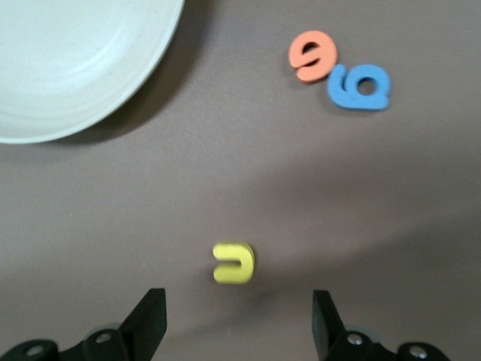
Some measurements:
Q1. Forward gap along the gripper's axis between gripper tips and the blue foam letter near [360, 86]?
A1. 1.2 in

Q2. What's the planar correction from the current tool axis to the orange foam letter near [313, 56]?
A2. right: 1.5 in, up: 5.1 in

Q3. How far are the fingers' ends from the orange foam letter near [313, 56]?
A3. 5.4 in

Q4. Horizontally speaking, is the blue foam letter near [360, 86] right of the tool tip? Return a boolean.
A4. true

